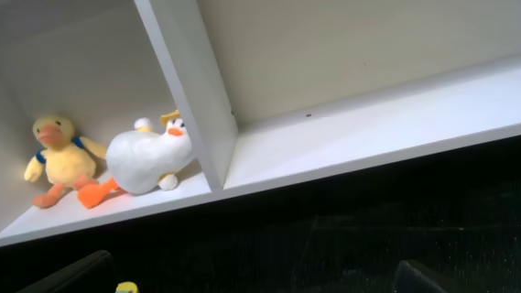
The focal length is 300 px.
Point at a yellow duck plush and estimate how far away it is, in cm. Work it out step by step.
Pixel: (68, 160)
Endpoints: (58, 199), (72, 124)
Span in pixels = √((72 − 58)² + (199 − 124)²) = 76 px
True span ≈ 11.0 cm
Distance = focal length × true span / span in pixels = 300 × 11.0 / 76 = 43.4 cm
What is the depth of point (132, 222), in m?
0.487
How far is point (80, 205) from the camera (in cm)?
38.5
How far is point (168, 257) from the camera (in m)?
0.386
